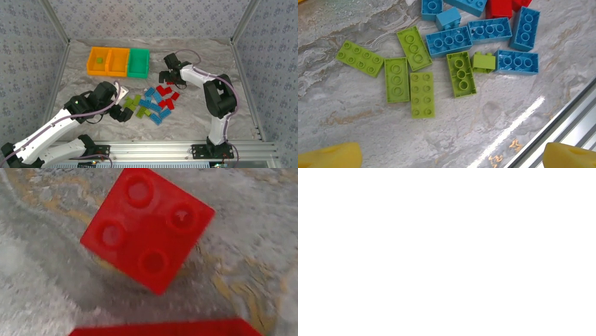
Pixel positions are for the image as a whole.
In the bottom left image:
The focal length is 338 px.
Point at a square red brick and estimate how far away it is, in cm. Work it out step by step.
Pixel: (147, 226)
Endpoints: (119, 269), (173, 184)
Apparent size = sqrt((173 - 119)^2 + (269 - 184)^2) = 101 px
Physical size: about 3.1 cm
Distance from the camera = focal length * physical size / apparent size = 338 * 3.1 / 101 = 10.4 cm
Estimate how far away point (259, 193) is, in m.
0.12
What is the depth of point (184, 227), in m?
0.10
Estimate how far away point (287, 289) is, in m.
0.12
